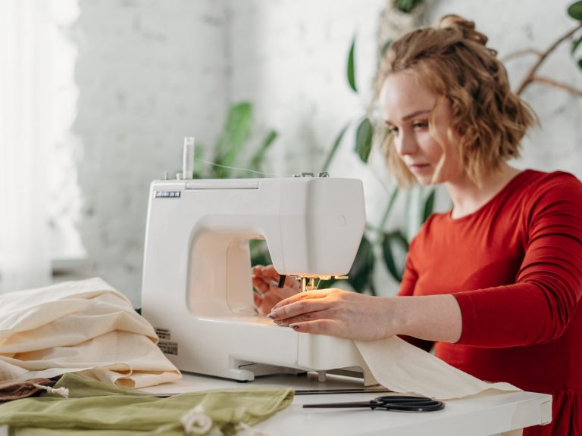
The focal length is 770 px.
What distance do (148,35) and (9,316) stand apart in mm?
2316

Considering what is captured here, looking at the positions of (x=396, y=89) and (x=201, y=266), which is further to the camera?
(x=396, y=89)

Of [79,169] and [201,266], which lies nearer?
[201,266]

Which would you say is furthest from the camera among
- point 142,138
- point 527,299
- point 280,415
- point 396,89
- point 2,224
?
point 142,138

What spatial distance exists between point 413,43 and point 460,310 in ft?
2.47

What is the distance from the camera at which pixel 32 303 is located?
58.2 inches

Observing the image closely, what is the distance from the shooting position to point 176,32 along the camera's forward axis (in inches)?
141

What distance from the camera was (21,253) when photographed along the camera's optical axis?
297 cm

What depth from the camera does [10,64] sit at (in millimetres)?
2946

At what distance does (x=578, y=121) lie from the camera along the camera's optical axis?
244 cm

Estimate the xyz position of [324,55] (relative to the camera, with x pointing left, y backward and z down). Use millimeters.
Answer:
(-146, -3354, -705)

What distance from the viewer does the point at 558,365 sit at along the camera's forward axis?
1.66 m

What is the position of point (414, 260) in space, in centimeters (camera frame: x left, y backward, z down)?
(-32, -201, 11)

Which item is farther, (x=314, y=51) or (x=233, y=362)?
(x=314, y=51)

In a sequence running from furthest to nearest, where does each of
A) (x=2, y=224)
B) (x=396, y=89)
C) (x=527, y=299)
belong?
(x=2, y=224) > (x=396, y=89) > (x=527, y=299)

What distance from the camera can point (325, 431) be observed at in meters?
1.00

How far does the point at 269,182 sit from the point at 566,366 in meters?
0.77

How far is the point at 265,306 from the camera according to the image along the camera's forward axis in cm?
167

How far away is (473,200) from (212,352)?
788 mm

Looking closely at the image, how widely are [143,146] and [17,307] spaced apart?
204 cm

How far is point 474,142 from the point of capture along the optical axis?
180 centimetres

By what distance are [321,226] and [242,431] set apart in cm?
46

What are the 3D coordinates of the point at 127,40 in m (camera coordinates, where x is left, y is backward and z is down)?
(0.72, -3.40, -0.79)
